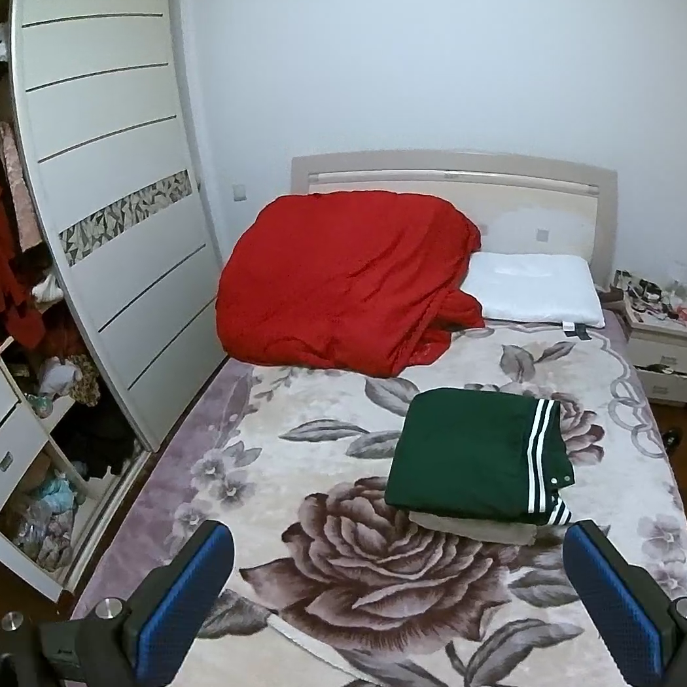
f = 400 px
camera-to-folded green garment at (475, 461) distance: 68.1 cm
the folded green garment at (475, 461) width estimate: 31.3 cm
